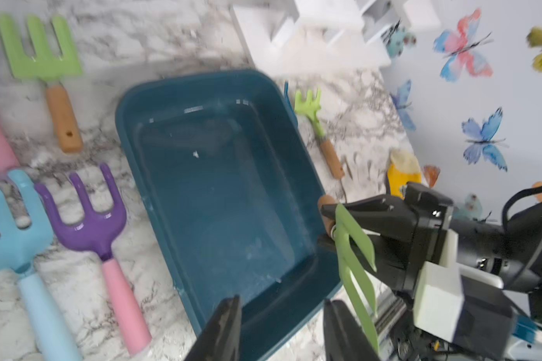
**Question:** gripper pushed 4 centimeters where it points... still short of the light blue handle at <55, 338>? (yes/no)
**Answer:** yes

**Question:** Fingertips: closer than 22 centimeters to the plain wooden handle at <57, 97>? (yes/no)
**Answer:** no

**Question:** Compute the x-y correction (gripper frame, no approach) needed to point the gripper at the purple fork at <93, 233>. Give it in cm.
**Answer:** Shift 22.3 centimeters left and 12.5 centimeters down.

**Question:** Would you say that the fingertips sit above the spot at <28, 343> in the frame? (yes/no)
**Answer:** Yes.

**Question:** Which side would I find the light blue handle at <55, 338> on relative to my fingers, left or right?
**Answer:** I'd say left.

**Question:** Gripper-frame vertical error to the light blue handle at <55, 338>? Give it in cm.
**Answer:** It's 18.0 centimeters down.

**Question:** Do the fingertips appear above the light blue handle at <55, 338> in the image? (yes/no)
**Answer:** Yes.

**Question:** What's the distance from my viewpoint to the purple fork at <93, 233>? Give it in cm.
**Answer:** Roughly 31.2 centimeters.

